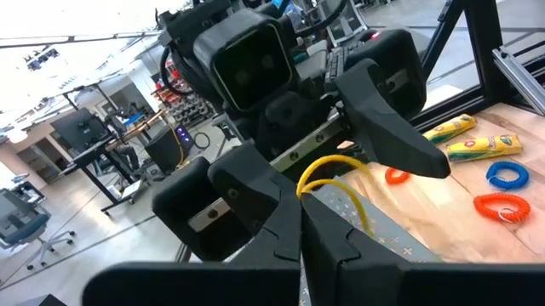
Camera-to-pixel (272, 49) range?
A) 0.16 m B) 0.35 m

A)

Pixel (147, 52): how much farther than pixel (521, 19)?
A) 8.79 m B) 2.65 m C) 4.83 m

B)

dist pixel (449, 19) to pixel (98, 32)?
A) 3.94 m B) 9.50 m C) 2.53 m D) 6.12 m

D)

